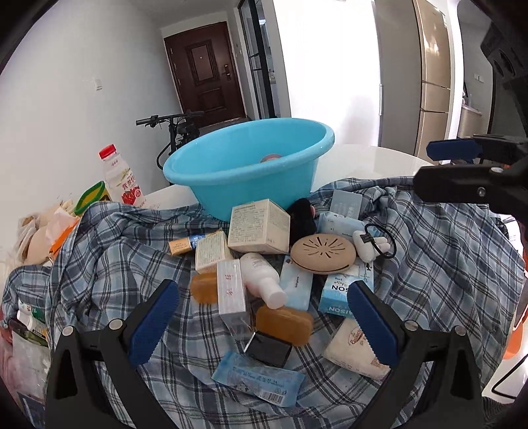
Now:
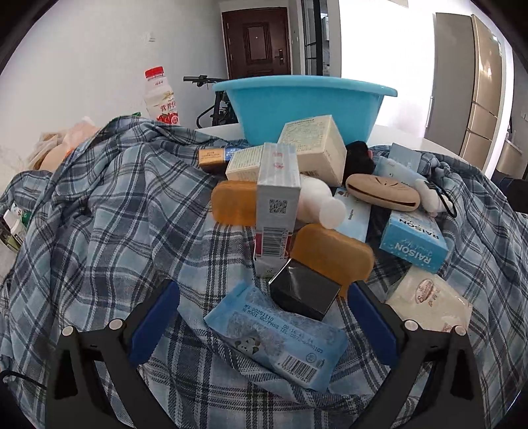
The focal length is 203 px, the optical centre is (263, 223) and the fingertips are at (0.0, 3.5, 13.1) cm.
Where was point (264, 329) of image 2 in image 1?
[247, 380]
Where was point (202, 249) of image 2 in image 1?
[195, 327]
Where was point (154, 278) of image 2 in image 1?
[170, 354]
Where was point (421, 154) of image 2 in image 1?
[362, 193]
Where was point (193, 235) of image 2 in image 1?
[185, 316]
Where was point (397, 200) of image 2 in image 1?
[330, 269]
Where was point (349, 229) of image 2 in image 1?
[296, 297]
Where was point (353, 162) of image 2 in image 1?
[297, 227]
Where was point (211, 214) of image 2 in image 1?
[194, 298]
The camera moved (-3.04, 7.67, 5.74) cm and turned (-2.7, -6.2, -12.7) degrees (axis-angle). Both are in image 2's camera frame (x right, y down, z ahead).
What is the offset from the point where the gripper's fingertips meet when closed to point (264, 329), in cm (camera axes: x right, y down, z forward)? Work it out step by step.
In image 1: (247, 380)
Lens distortion: too large to triangulate
Depth by eye ≈ 10.0 cm
Right of the camera ≈ 0.0 cm
Down from the camera ≈ 5.8 cm
From the fingertips = (right, down, depth) − fingertips = (0.0, 5.8, 10.0) − (0.0, 3.5, 13.1) = (0.0, 2.3, -3.1) cm
Between the fingers? maybe
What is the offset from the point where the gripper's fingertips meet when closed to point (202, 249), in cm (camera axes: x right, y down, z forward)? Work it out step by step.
In image 1: (195, 327)
Lens distortion: too large to triangulate
Depth by eye ≈ 17.8 cm
Right of the camera ≈ -5.5 cm
Down from the camera ≈ 2.4 cm
From the fingertips = (right, down, depth) − fingertips = (-5.5, 2.4, 17.8) − (0.0, 3.5, 13.1) = (-5.5, -1.1, 4.7) cm
Between the fingers? no
